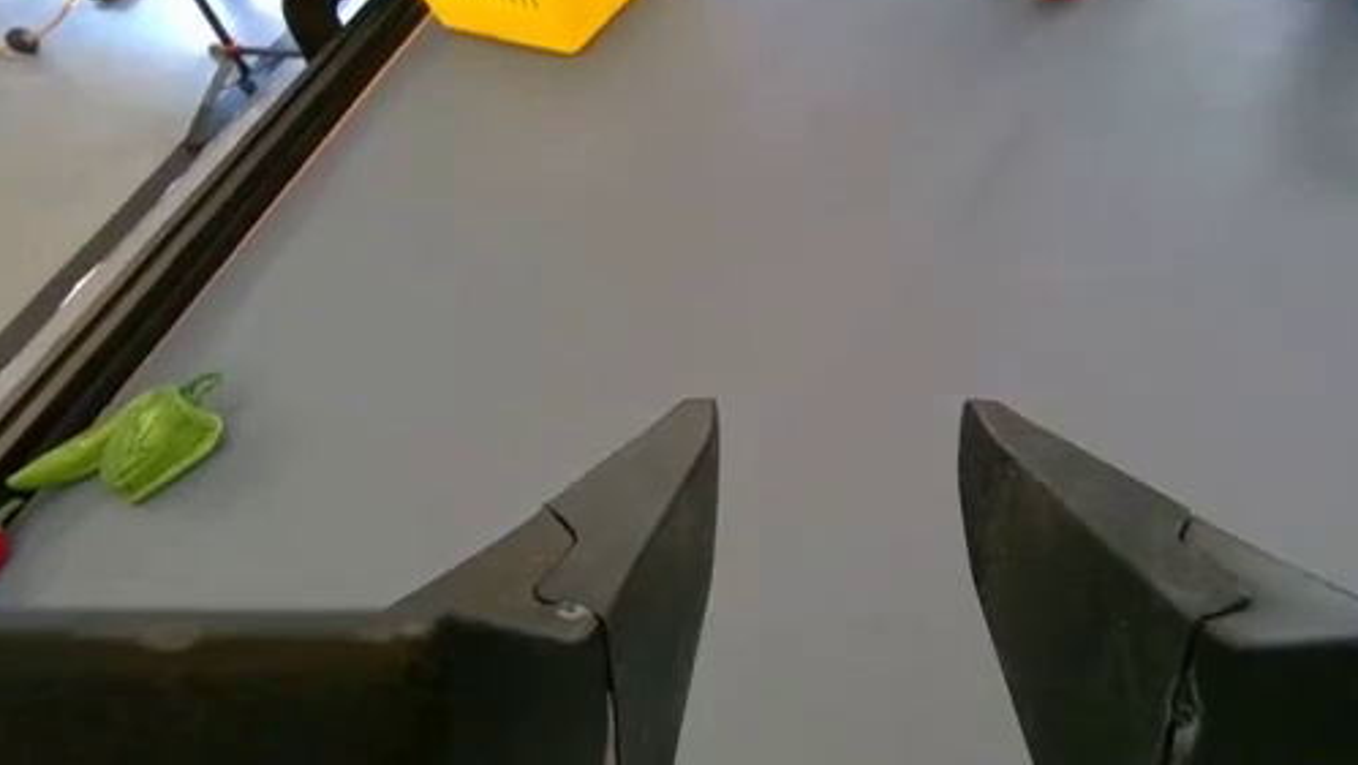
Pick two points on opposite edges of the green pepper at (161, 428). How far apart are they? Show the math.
True size ≈ 3.0 cm
Opposite edges: (137, 398), (191, 466)
Size in pixels = √((191 − 137)² + (466 − 398)²) = 87 px
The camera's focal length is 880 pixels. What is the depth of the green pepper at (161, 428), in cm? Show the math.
Distance = focal length × true size / size in pixels = 880 × 3.0 / 87 = 30.3 cm
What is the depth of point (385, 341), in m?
0.339
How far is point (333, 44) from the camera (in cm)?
44.8
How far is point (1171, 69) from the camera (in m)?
0.408
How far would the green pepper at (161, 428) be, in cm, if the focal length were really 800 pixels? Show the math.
Distance = focal length × true size / size in pixels = 800 × 3.0 / 87 = 27.6 cm
